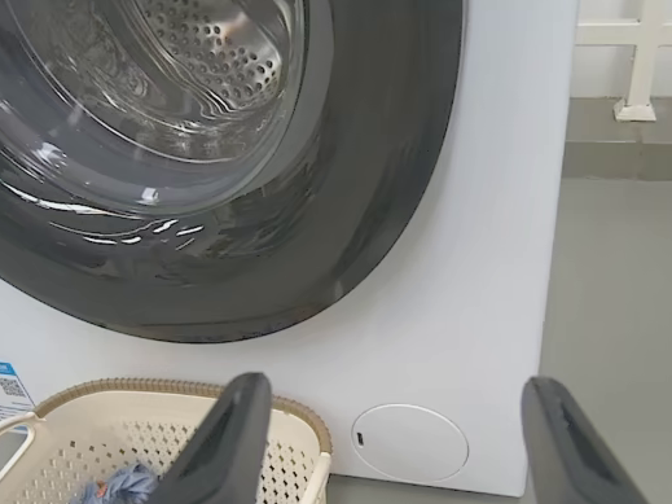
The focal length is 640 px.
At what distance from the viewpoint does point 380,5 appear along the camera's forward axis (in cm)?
32.1

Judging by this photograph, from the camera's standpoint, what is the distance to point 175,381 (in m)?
0.572

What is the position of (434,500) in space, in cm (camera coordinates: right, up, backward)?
(9.1, -23.2, -57.7)

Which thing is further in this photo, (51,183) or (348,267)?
(51,183)

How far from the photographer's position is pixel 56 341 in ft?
1.935

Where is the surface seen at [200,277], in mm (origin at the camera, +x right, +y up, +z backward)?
(-95, -19, -451)

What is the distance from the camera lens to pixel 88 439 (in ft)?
1.935

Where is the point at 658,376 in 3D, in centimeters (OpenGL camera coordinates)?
(35.8, -13.8, -68.1)

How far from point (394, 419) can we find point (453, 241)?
183mm

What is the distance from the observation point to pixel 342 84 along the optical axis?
355mm

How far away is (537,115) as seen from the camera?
36.3cm

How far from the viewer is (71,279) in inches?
19.32

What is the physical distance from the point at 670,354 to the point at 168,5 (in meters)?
0.630

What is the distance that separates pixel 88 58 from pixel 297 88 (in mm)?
187

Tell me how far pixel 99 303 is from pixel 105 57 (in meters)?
0.181

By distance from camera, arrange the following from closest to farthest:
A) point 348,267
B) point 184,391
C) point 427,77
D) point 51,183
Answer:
point 427,77 < point 348,267 < point 51,183 < point 184,391

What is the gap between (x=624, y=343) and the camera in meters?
0.731

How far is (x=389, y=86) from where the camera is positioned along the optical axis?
33.7cm

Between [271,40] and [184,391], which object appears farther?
[184,391]

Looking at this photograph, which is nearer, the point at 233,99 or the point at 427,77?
the point at 427,77

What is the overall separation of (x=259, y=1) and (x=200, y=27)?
5.0 centimetres

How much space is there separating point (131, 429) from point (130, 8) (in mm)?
365

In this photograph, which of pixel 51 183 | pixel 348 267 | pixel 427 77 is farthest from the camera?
pixel 51 183
